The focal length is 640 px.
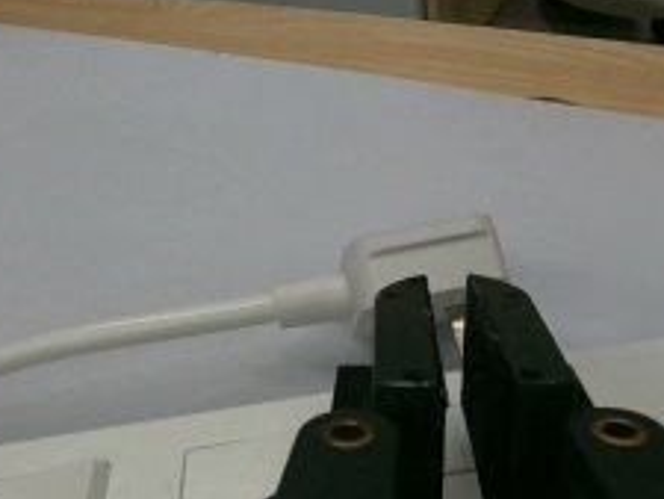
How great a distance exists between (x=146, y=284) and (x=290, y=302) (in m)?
0.068

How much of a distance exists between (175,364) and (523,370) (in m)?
0.117

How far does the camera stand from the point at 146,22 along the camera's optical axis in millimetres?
409

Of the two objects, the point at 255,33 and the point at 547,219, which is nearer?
the point at 547,219

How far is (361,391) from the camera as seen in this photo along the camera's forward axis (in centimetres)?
8.5

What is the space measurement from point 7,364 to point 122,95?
0.172 meters

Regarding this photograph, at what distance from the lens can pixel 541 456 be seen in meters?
0.072

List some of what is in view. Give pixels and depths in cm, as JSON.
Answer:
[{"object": "plug", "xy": [426, 252], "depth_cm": 13.9}]

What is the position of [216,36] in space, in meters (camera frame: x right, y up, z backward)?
(-0.064, 0.120, -0.378)

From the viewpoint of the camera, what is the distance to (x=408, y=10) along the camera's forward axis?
1375 millimetres

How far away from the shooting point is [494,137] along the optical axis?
0.227m

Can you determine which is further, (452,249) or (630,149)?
(630,149)

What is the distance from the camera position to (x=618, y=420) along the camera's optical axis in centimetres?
6.7

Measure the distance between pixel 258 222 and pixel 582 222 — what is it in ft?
0.333

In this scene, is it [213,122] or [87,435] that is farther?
[213,122]

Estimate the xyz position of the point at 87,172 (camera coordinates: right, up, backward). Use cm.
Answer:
(-9.0, 2.8, -24.9)

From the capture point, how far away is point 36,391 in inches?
6.78

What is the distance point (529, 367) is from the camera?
7.4 centimetres
